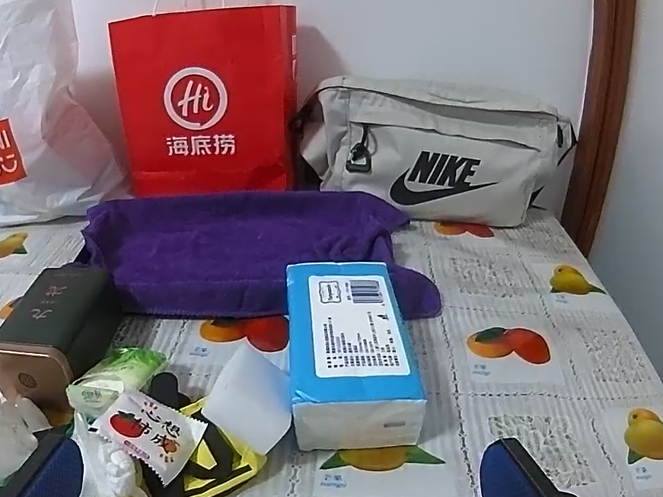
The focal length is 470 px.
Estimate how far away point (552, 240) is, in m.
0.57
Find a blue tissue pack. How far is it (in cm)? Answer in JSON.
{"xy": [353, 351], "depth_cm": 32.0}
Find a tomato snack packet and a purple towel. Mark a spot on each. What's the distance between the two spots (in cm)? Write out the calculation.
Tomato snack packet: pixel (151, 431), depth ≈ 28.8 cm
Purple towel: pixel (227, 256), depth ≈ 52.7 cm
Difference across the image ≈ 13.9 cm
Depth difference = 52.7 - 28.8 = 23.9 cm
Distance = √(difference across the image² + depth difference²) = √(13.9² + 23.9²) = 27.6 cm
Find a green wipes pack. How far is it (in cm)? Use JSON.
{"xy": [113, 377], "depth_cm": 33.0}
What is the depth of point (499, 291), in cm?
47.1
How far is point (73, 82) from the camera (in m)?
0.55
